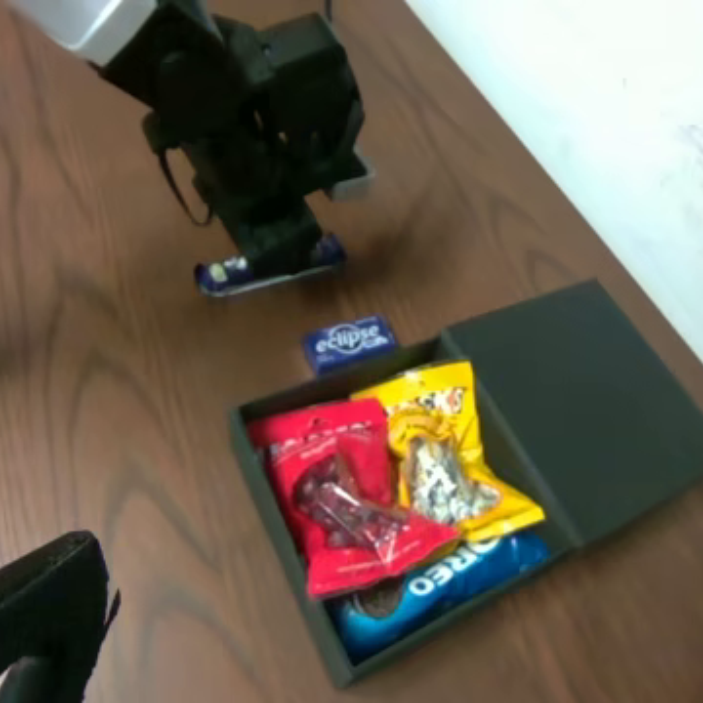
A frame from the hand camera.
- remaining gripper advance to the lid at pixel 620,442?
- 358 millimeters
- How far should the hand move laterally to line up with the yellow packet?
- Right 33 millimeters
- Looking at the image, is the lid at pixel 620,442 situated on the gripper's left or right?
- Right
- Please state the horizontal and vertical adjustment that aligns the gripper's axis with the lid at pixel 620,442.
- Right 169 millimeters and down 207 millimeters
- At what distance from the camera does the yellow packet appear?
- 472 millimeters
